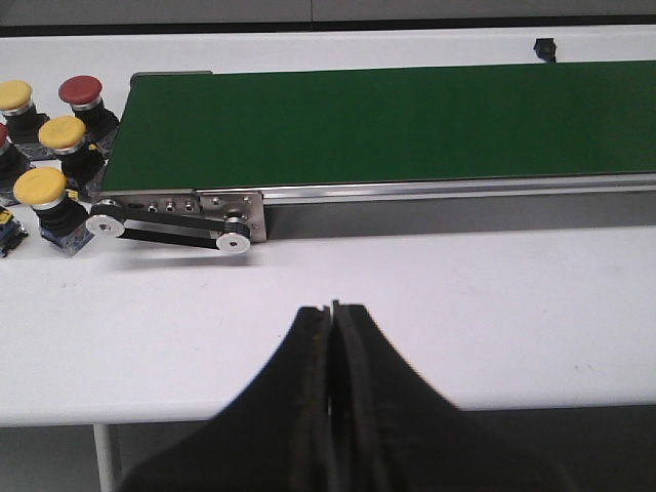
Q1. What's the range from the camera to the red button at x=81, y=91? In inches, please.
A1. 18.4

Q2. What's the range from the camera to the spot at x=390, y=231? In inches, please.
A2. 18.2

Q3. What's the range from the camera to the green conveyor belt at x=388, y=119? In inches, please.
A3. 17.7

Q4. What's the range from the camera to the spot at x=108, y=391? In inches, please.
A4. 14.7

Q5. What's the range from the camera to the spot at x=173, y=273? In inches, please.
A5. 17.1

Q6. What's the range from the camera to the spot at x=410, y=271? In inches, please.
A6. 17.2

